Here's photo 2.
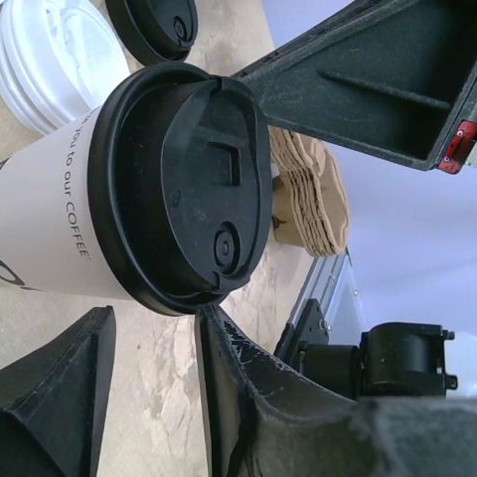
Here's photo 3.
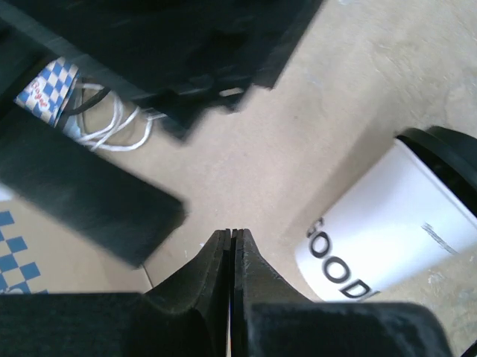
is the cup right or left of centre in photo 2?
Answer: left
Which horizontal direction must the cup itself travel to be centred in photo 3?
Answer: left
